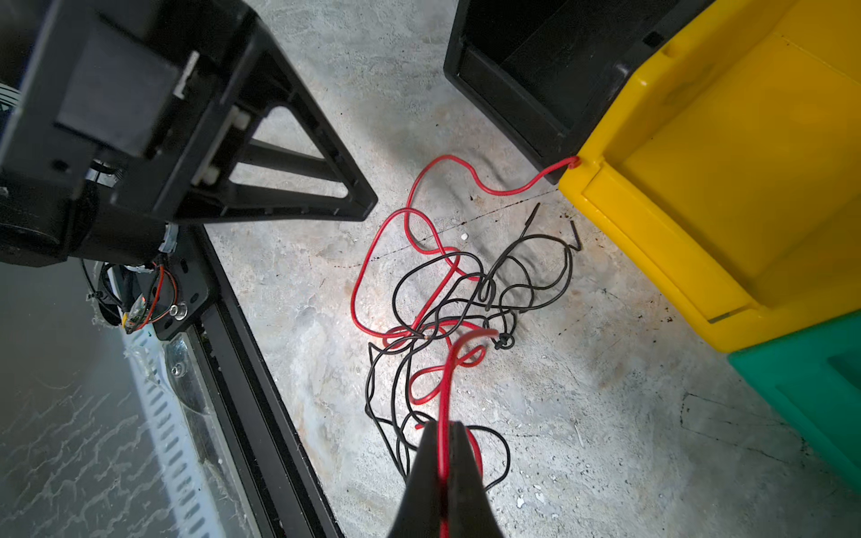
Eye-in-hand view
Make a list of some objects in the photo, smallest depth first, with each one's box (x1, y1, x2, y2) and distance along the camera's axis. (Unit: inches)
- yellow plastic bin: [560, 0, 861, 352], 7.4 in
- black wire: [365, 204, 582, 491], 8.6 in

